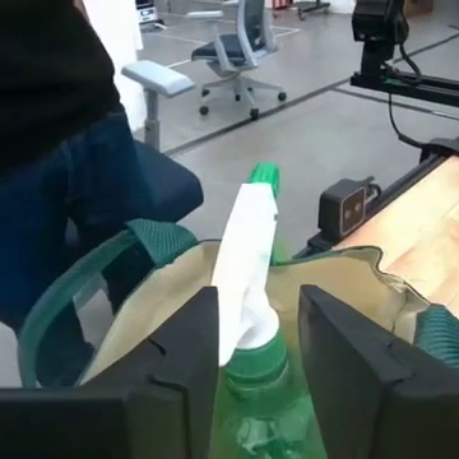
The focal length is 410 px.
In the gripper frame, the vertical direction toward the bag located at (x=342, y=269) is down.
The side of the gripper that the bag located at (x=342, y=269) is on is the right.
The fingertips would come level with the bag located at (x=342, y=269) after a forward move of 8 cm.
